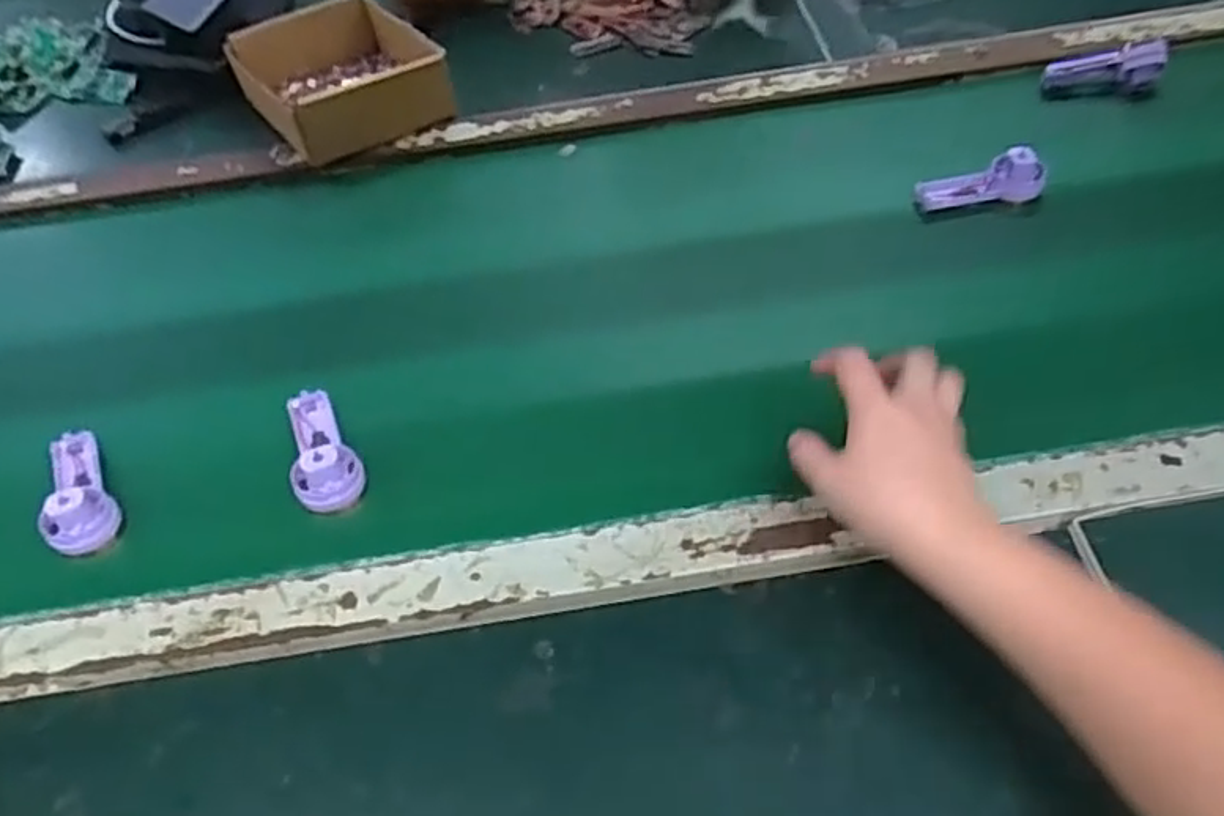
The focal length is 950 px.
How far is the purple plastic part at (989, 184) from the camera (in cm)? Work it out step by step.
Edges: (918, 212), (1043, 163)
Actual size ≈ 9.8 cm
Size in the image = sqrt((1043 - 918)^2 + (212 - 163)^2) = 134 px
Distance = focal length * actual size / size in the image = 950 * 9.8 / 134 = 69.5 cm
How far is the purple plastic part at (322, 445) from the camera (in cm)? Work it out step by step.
Edges: (289, 398), (346, 509)
Actual size ≈ 7.7 cm
Size in the image = sqrt((346 - 289)^2 + (509 - 398)^2) = 125 px
Distance = focal length * actual size / size in the image = 950 * 7.7 / 125 = 58.5 cm
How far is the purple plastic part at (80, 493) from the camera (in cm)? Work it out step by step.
Edges: (80, 430), (80, 557)
Actual size ≈ 7.7 cm
Size in the image = 557 - 430 = 127 px
Distance = focal length * actual size / size in the image = 950 * 7.7 / 127 = 57.6 cm
